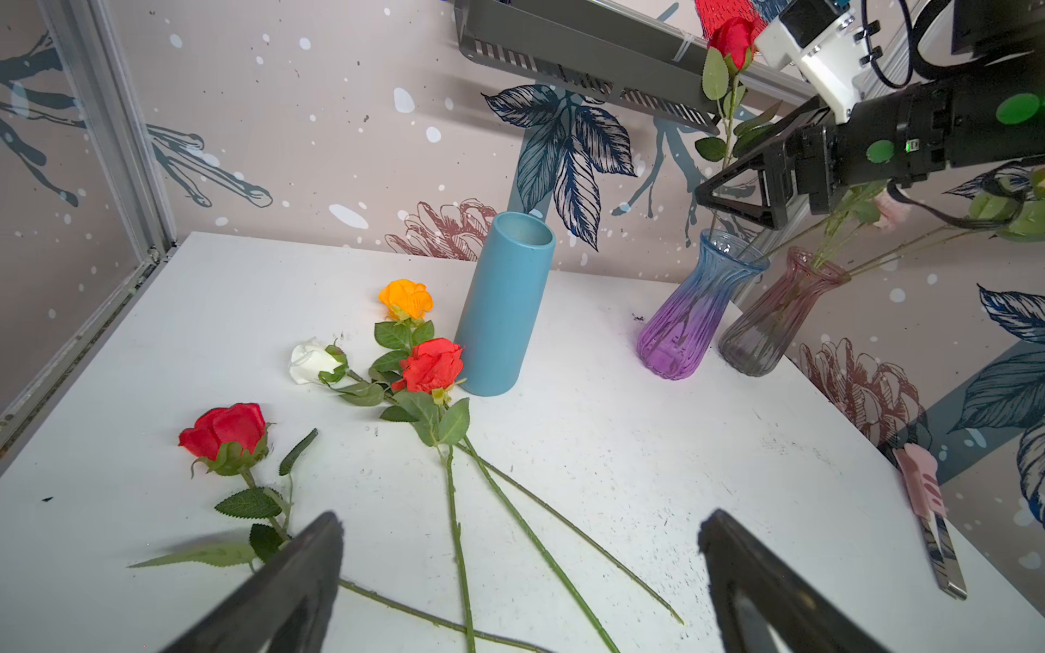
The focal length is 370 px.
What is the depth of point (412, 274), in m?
0.65
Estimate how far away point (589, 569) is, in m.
0.37
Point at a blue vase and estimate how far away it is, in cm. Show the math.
Location: (498, 316)
Opposite edges: (475, 394), (529, 215)
Apparent span = √((529 - 475)² + (394 - 215)²) = 187 px
Real span ≈ 22.1 cm
Depth = focal length · real span / apparent span = 370 · 22.1 / 187 = 43.7 cm
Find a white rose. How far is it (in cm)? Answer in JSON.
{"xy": [310, 359], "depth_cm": 41.5}
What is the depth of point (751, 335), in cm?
68.5
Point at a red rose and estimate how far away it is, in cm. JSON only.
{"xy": [433, 365], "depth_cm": 41.2}
